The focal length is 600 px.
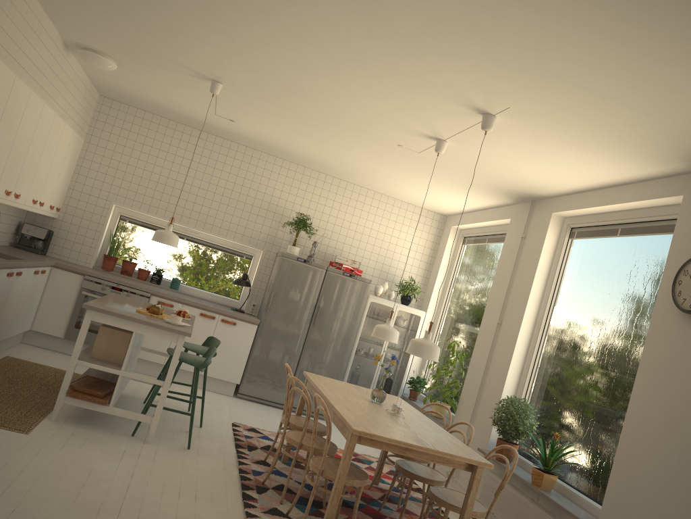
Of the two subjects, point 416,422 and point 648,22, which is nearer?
point 648,22

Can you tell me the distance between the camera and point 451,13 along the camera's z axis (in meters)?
2.89

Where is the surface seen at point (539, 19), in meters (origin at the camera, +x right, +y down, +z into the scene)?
(0.88, -1.07, 2.71)

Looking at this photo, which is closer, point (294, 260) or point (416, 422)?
point (416, 422)

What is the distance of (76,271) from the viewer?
6419 millimetres

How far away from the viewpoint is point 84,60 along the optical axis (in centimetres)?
539

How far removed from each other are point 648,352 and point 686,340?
305 mm

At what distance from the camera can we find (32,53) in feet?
15.4

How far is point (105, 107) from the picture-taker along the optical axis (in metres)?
7.05

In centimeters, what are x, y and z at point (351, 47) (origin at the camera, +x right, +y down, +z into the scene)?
(3, -125, 362)

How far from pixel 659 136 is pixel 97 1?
3764mm

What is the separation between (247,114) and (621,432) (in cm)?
425

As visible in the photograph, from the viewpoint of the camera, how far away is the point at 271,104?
17.4ft

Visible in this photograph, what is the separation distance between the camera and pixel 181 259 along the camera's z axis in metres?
7.40

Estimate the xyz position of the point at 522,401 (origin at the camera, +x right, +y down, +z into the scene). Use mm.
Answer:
(1573, 1294, 5314)

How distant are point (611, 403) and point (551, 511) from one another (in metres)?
0.88

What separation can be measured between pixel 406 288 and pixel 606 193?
10.4ft

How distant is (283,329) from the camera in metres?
6.98

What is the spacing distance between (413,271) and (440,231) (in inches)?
25.6

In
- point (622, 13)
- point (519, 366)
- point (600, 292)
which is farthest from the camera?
point (519, 366)

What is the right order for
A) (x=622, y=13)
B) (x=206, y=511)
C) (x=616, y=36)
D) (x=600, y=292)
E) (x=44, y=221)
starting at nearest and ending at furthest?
(x=622, y=13)
(x=616, y=36)
(x=206, y=511)
(x=600, y=292)
(x=44, y=221)

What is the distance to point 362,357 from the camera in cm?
726
